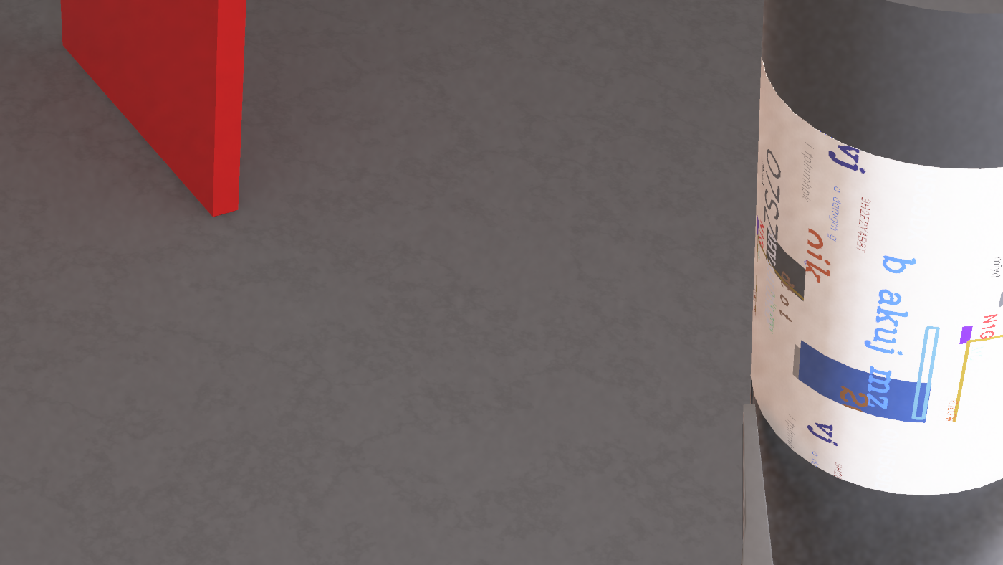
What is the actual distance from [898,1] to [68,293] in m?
1.606

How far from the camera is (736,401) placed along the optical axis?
1800 mm

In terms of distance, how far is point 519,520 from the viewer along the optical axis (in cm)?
159.2

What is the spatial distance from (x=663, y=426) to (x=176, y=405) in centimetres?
56.6

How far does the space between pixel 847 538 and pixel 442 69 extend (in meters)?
1.969

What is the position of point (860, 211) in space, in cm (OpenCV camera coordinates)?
(8.2, -1.6, 33.7)

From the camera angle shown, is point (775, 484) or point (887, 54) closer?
point (887, 54)

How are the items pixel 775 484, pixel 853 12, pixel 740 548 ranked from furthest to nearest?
pixel 740 548, pixel 775 484, pixel 853 12

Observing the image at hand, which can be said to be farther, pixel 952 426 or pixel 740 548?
pixel 740 548

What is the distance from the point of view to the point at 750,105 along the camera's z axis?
238.5 centimetres

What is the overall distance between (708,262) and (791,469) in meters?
1.619

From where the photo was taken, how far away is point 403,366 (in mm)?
1763

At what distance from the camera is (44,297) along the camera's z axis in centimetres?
176.9

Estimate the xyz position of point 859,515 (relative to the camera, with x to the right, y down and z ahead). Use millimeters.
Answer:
(100, 65, 410)

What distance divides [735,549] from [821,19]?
1.350 m

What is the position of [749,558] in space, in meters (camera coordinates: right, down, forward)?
(0.063, 0.069, 0.370)

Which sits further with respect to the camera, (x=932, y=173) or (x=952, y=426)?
(x=952, y=426)

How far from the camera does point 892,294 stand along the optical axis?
0.349 metres

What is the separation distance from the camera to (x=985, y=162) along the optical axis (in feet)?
1.037

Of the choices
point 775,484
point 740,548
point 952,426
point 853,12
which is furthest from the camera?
point 740,548

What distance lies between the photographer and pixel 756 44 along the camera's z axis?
256.0 centimetres

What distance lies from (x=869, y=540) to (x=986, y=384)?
71mm

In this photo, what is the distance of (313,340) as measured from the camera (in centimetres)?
177.8
